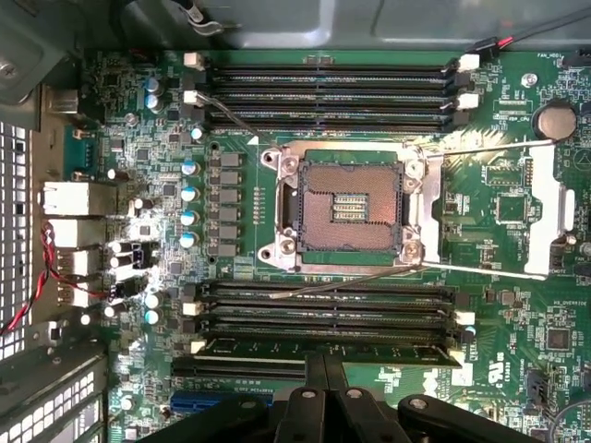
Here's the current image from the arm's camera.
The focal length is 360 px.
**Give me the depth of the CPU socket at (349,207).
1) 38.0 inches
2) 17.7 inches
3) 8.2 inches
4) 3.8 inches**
3)

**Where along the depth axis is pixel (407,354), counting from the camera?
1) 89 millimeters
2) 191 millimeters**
2)

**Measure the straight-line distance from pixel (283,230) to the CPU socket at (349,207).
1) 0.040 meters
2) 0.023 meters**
1)

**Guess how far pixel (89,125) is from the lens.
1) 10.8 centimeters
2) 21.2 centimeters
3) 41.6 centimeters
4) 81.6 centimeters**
2)

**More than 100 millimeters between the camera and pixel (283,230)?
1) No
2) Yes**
2)

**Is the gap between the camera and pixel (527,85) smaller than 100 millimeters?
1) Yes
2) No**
2)

